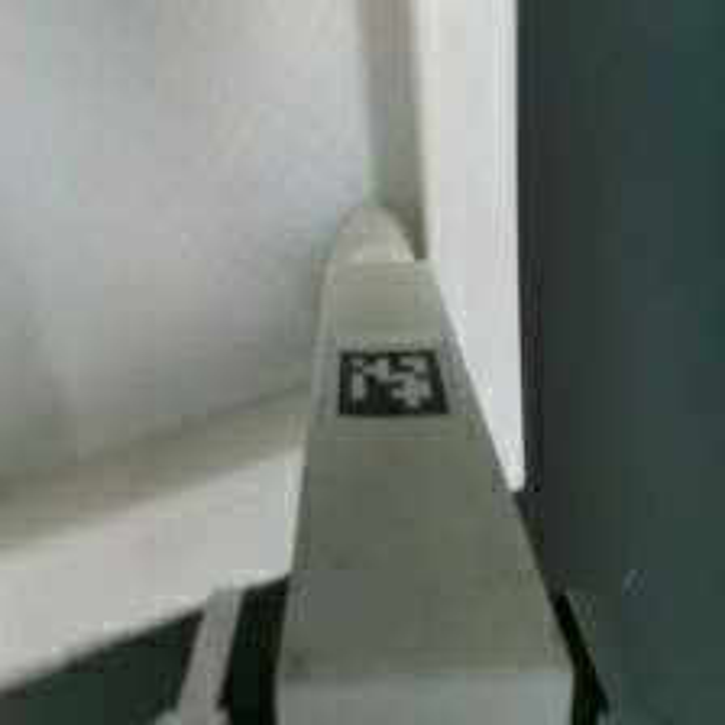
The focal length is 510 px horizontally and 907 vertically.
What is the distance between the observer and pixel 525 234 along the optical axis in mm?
192

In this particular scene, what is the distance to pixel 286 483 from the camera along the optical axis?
0.178 meters

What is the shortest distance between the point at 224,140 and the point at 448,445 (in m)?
0.120

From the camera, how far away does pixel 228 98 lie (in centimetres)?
17.3

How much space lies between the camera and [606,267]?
197 mm

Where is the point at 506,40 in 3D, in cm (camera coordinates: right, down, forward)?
(4.0, -5.1, 14.7)

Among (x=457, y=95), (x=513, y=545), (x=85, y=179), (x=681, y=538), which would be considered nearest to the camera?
(x=513, y=545)

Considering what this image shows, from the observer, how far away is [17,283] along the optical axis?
182mm

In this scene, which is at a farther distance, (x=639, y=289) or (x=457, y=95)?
(x=639, y=289)

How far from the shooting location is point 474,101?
151 mm

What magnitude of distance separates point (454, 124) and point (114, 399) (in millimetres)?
138

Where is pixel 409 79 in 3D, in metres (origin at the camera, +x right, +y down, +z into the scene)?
(0.014, -0.053, 0.174)

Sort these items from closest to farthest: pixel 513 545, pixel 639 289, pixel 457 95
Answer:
pixel 513 545 < pixel 457 95 < pixel 639 289

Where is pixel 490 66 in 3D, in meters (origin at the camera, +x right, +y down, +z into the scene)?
(0.036, -0.047, 0.149)

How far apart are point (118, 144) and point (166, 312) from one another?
0.118ft

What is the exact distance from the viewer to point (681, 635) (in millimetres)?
245

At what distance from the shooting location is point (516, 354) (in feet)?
0.562

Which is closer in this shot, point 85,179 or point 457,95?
point 457,95

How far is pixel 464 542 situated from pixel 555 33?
5.44 inches

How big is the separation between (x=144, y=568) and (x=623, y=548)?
0.655 ft

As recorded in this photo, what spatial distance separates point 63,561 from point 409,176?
5.64 inches

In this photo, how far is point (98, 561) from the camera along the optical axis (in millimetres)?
180

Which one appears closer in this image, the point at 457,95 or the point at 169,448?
the point at 457,95
